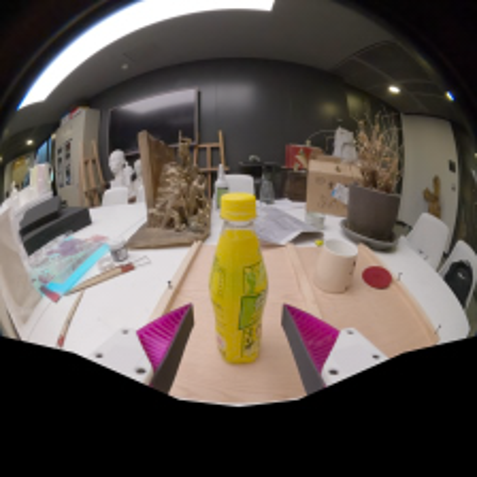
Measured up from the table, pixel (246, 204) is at 223 millimeters.
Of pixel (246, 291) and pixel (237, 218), pixel (237, 218) is higher.
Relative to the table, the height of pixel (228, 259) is 175 millimeters.
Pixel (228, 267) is 169 millimeters above the table.
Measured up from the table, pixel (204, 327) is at 0 millimeters.
